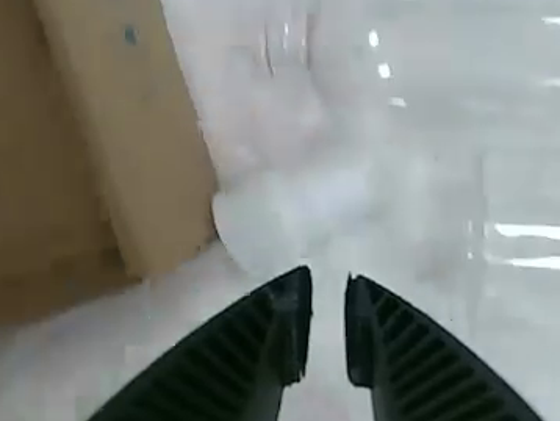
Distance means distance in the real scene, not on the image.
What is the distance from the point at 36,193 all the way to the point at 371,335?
0.127 metres

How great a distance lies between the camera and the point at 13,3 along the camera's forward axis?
0.679 feet

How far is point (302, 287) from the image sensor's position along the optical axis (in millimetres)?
132

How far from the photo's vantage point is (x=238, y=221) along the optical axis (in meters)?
0.193

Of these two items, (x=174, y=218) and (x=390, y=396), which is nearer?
(x=390, y=396)

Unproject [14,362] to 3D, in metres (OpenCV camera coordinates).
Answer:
(-0.080, 0.046, 0.225)

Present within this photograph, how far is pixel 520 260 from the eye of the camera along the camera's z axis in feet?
0.600

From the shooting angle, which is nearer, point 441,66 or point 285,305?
point 285,305

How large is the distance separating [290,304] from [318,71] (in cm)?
8.3

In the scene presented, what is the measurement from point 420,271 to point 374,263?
0.013 meters

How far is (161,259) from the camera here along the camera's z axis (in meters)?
0.165

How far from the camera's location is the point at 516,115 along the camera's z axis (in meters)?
0.178

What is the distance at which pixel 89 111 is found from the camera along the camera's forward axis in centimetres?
15.6

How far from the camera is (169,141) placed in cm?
18.2

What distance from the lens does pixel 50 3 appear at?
154 mm

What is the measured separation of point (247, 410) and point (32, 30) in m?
0.146

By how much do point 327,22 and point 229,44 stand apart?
0.090 feet

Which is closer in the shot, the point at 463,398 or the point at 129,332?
the point at 463,398

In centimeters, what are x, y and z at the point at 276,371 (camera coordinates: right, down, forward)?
(-0.1, 2.7, 11.9)

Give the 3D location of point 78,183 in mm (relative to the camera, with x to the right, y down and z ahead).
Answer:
(-57, -8, 210)
